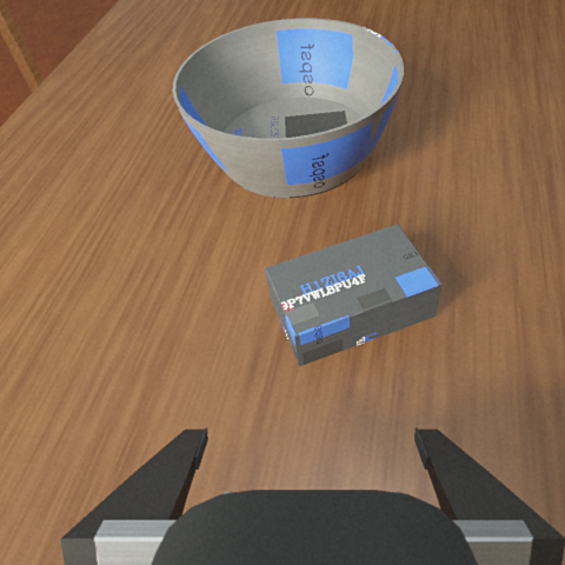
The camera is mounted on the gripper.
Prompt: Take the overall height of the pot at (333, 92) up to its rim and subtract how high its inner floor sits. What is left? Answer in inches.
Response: 1.9 inches

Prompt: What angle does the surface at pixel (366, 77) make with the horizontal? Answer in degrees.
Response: 71°

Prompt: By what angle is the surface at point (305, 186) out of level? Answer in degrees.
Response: 67°

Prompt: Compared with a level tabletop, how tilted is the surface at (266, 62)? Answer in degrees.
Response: 71°

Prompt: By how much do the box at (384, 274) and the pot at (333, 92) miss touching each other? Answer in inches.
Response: 2.1 inches

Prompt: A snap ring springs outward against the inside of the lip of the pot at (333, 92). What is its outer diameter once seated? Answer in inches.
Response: 5.3 inches

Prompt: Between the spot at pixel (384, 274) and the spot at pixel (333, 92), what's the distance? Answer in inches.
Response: 7.3 inches

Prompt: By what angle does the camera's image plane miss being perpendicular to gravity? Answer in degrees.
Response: 40°

